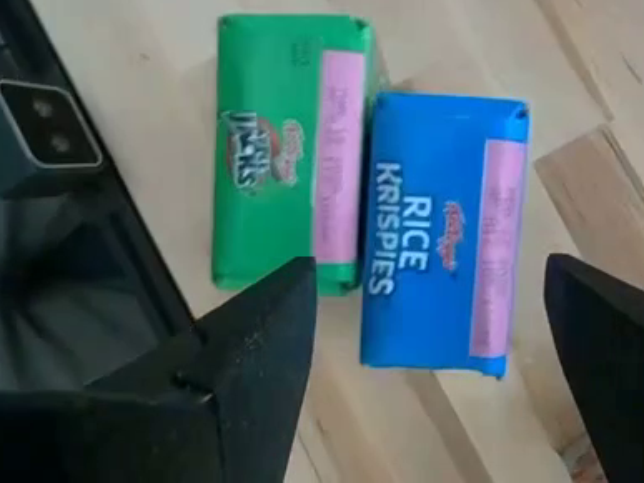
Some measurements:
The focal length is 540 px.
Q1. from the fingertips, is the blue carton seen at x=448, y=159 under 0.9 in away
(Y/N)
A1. N

